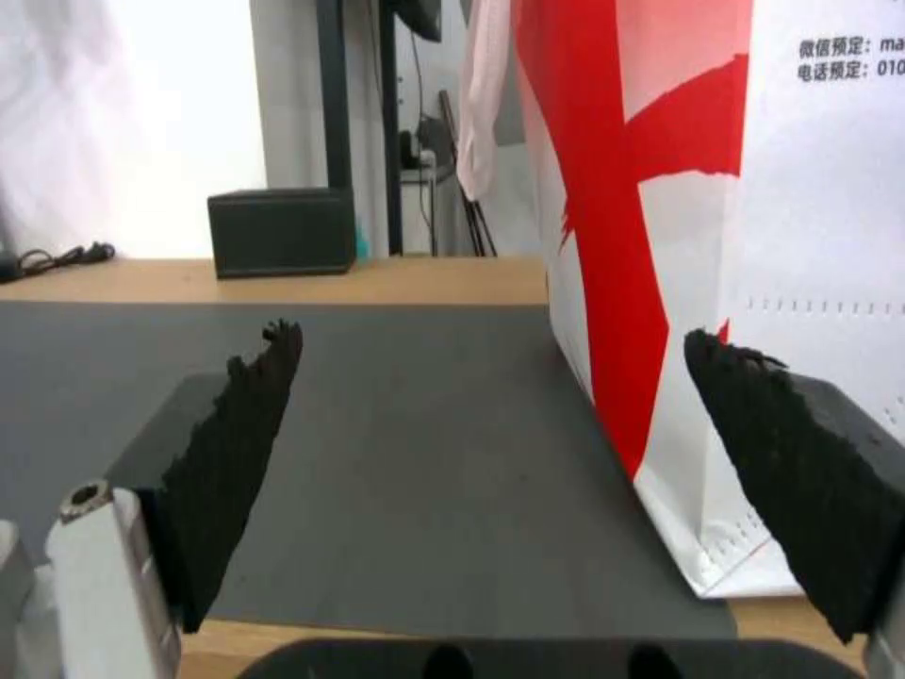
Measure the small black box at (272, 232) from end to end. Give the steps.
Physical size ≈ 21.6 cm
Opposite edges: (212, 235), (354, 228)
Size in the image = √((354 - 212)² + (235 - 228)²) = 142 px
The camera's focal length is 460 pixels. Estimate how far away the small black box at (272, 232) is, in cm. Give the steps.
Depth = focal length · physical size / size in the image = 460 · 21.6 / 142 = 70.0 cm
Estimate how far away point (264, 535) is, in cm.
25.9
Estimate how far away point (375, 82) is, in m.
1.453
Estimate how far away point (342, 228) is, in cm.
72.5
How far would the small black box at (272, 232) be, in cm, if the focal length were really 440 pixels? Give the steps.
Depth = focal length · physical size / size in the image = 440 · 21.6 / 142 = 66.9 cm
